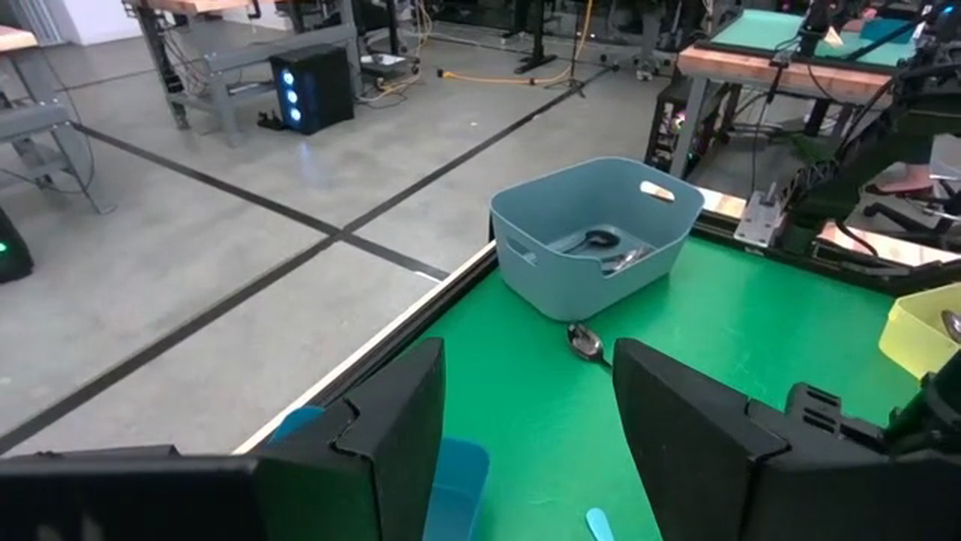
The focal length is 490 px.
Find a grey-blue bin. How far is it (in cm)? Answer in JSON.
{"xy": [589, 196], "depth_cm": 75.6}
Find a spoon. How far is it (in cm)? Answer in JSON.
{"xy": [586, 343], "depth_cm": 56.8}
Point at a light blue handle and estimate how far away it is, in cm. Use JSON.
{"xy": [598, 516], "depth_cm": 41.9}
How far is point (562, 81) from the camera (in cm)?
411.6
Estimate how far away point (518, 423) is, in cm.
49.8
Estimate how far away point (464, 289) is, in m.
0.66
